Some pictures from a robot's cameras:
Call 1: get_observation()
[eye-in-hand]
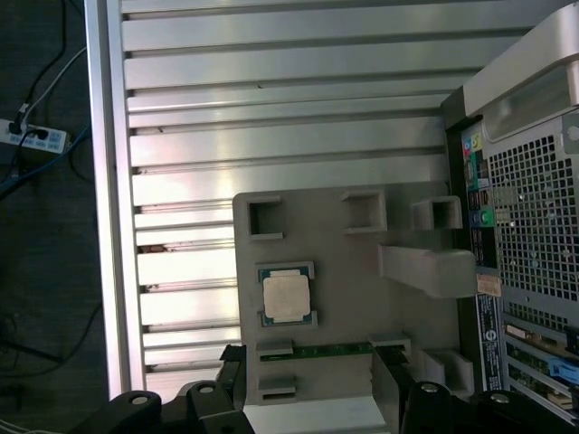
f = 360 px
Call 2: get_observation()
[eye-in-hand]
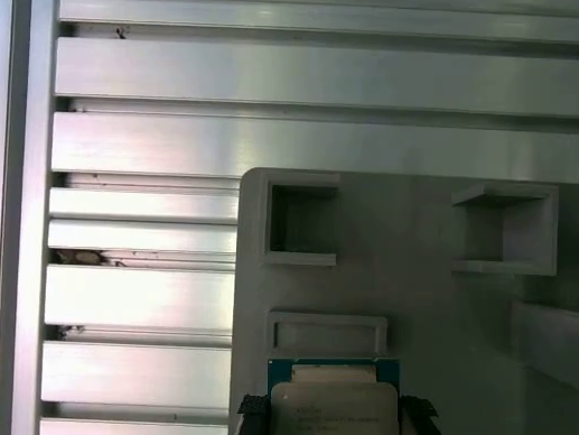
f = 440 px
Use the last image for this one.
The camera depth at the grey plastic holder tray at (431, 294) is 8.6 inches.
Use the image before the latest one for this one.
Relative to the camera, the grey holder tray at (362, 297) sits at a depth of 14.0 inches.
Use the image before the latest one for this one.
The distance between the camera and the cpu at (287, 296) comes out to 13.3 inches.
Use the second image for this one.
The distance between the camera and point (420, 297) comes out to 8.6 inches.
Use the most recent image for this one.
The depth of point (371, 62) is 9.2 inches.
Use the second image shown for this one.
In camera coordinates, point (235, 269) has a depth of 8.8 inches.
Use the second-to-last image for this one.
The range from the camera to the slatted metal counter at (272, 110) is 14.3 inches.
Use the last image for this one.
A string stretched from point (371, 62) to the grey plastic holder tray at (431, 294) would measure 4.9 inches.
